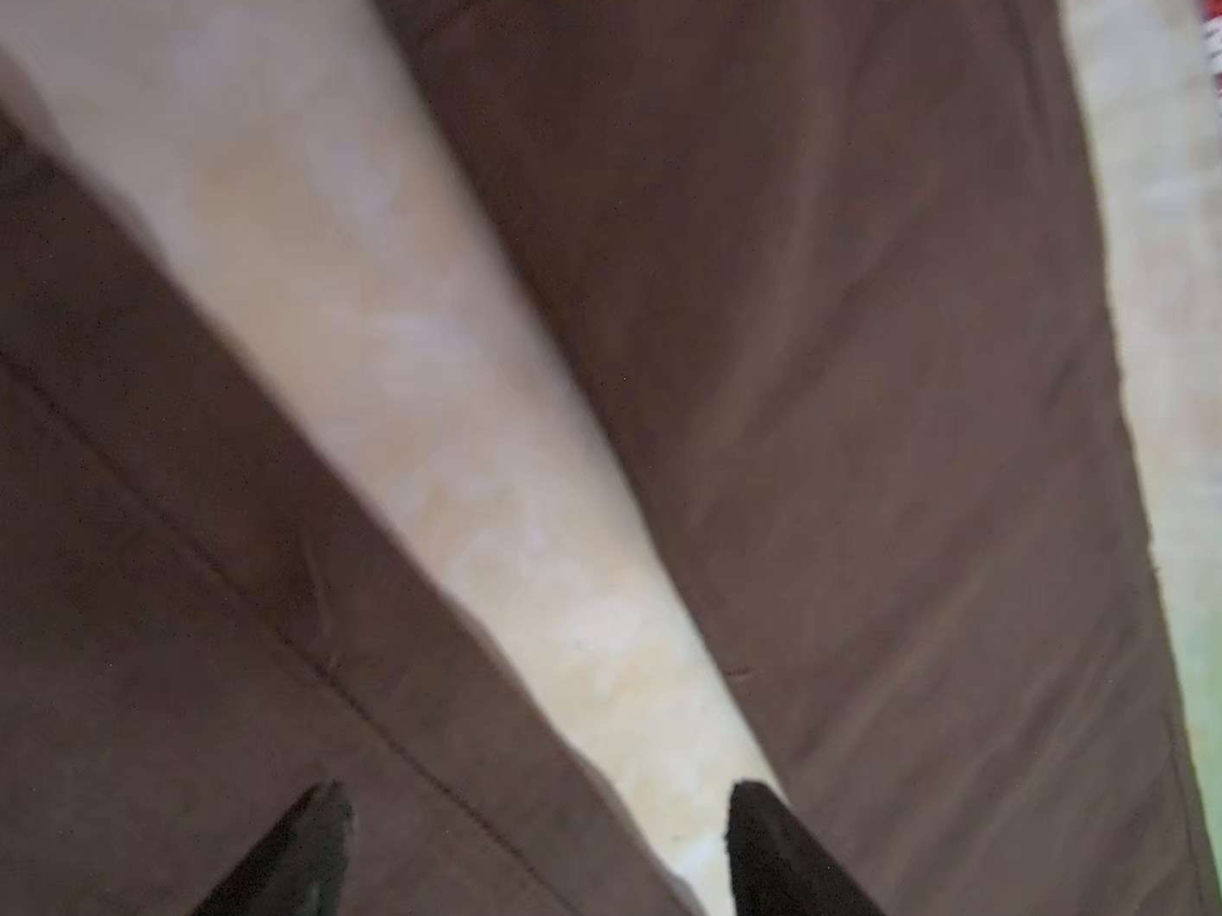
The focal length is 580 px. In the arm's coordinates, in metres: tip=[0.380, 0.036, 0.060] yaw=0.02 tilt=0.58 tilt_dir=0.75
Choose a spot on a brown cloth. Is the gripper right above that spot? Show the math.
Brown cloth: at (780, 167)
Going straight down, the gripper lands at: (446, 698)
Gap right in the image ≈ 0.096 m
Gap up in the image ≈ 0.126 m
Image right, in the arm's axes = (cos(yaw), sin(yaw)) = (cos(0.02), sin(0.02)) = (1.000, 0.020)
Image up, in the arm's axes = (-sin(yaw), cos(yaw)) = (-0.020, 1.000)
Move = gap right × image right + gap up × image up = 0.096 × (1.000, 0.020) + 0.126 × (-0.020, 1.000) = (0.093, 0.128) m
Target = tip + move = (0.380, 0.036) + (0.093, 0.128) = (0.473, 0.164) m
Length of the move = √(0.093² + 0.128²) = 0.158 m
Lined up (within 0.02 m)? 0.158 ≥ 0.02, so no
